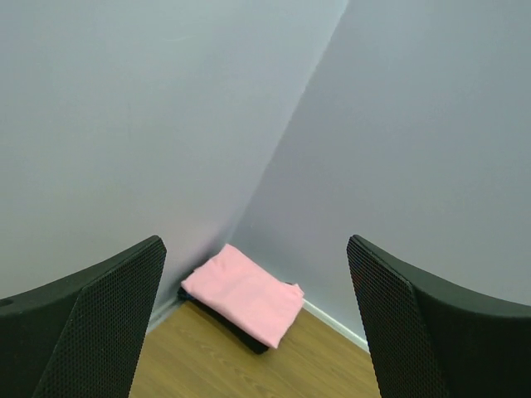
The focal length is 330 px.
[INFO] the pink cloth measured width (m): 0.25
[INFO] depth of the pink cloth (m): 0.75
